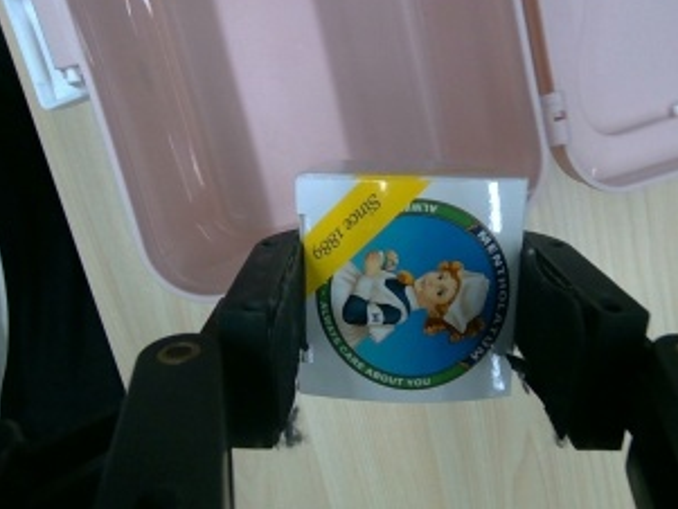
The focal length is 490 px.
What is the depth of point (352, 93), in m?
0.30
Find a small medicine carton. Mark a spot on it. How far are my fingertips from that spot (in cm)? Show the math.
Where the fingertips would meet: pixel (402, 267), depth: about 11.2 cm
Small medicine carton: pixel (413, 237), depth: about 9.2 cm
Ahead = object depth - fingertip depth = 9.2 - 11.2 = -2.0 cm
Right of the fingertips: about 0.0 cm
Down from the fingertips: about -0.7 cm
Total distance = sqrt(ahead^2 + right^2 + down^2) = sqrt((-2.0)^2 + 0.0^2 + (-0.7)^2) = 2.1 cm
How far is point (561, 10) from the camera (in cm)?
29.0
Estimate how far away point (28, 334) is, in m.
0.30
